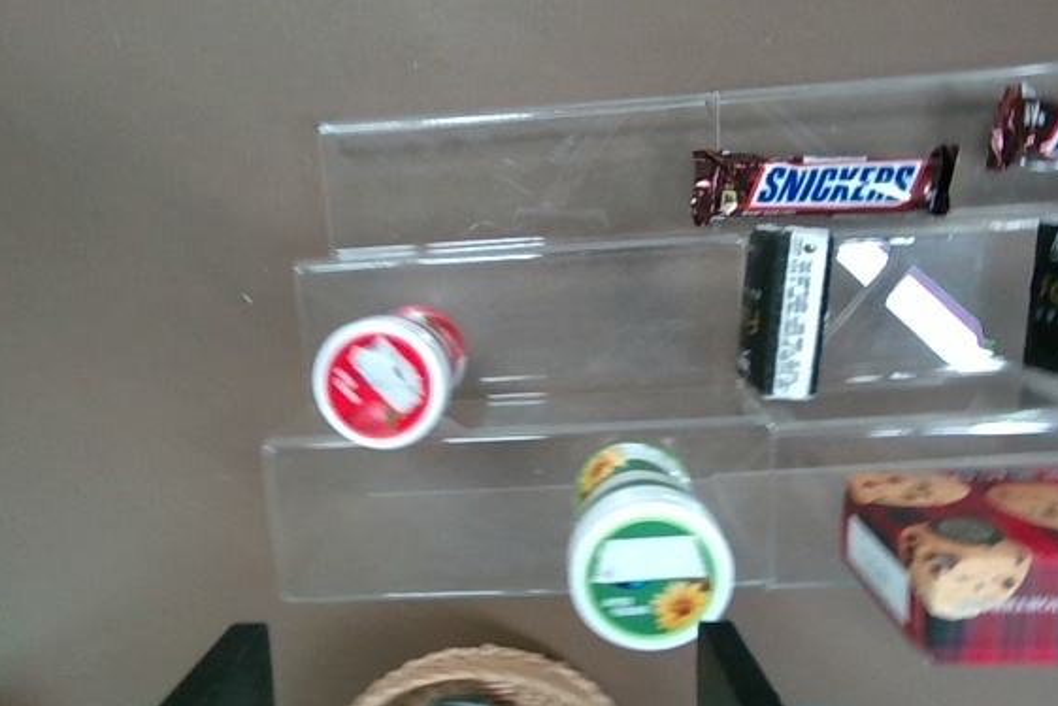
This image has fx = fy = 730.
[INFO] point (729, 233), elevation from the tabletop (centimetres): 1.5
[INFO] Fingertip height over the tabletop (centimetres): 32.2
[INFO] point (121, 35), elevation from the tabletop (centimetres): 0.0
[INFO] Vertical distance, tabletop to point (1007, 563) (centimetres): 23.2
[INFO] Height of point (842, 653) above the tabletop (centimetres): 0.0
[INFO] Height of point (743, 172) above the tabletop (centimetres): 4.3
